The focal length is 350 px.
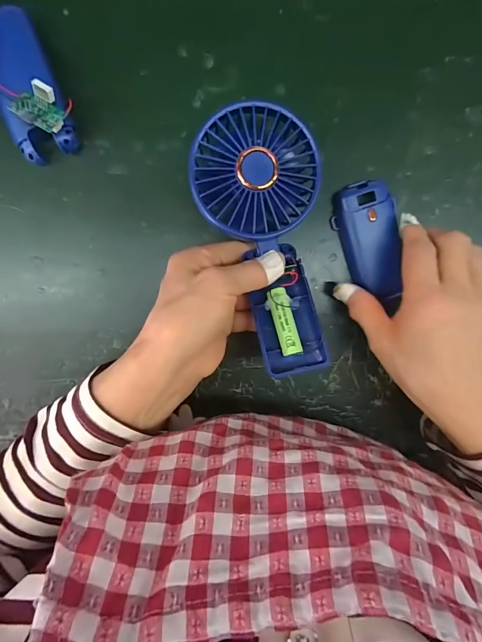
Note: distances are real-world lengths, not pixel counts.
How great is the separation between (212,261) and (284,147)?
0.089 meters

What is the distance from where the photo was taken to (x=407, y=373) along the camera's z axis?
0.236 metres

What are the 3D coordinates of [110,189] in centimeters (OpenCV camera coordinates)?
(-10.0, -10.1, 26.9)

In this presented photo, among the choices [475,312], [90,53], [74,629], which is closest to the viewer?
[74,629]

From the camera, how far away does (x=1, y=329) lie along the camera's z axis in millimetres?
281

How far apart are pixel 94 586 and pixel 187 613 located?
0.039 m

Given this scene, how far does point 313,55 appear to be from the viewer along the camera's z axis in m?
0.263

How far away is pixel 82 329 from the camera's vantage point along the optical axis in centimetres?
28.3

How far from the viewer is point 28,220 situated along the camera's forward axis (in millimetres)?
270

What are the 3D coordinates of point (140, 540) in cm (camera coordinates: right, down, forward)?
(-4.6, 10.0, 16.0)

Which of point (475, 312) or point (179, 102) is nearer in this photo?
point (475, 312)

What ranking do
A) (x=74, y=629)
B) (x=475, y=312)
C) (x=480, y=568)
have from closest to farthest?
(x=74, y=629) < (x=480, y=568) < (x=475, y=312)

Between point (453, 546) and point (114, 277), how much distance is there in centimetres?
26.9

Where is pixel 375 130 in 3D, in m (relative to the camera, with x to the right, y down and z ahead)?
(0.105, -0.149, 0.274)

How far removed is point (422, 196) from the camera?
285 millimetres

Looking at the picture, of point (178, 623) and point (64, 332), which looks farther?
point (64, 332)

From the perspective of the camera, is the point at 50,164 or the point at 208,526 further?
the point at 50,164

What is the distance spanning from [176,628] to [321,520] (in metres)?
0.074

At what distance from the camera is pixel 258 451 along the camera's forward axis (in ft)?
0.651

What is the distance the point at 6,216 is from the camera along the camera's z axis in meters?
0.269

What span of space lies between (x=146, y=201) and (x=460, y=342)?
0.244m

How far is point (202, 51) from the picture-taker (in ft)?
0.846

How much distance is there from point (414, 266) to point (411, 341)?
2.04 inches
